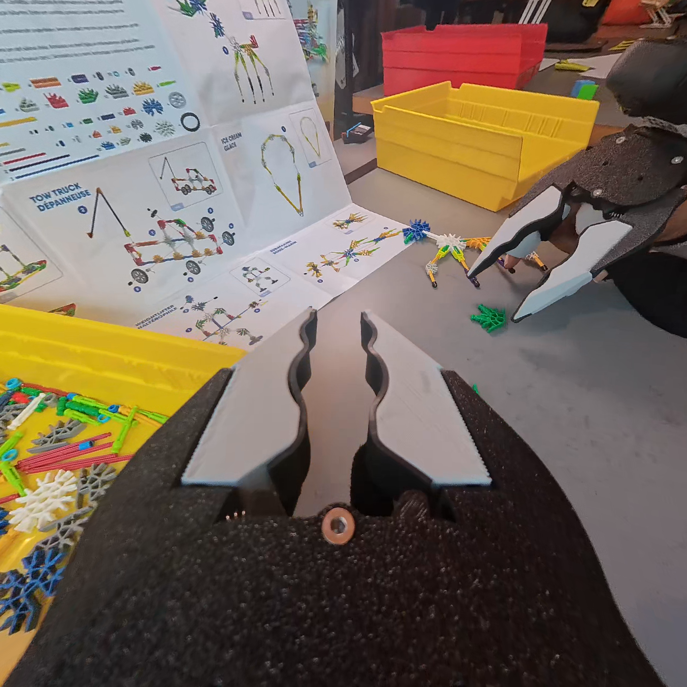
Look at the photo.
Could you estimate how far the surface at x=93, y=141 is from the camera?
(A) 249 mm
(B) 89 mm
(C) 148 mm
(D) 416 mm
A
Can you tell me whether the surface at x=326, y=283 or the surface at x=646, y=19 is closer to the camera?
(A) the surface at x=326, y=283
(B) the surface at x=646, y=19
A
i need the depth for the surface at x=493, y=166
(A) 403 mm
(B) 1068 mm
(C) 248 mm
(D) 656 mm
A
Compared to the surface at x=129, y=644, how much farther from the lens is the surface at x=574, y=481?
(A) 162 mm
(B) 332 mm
A
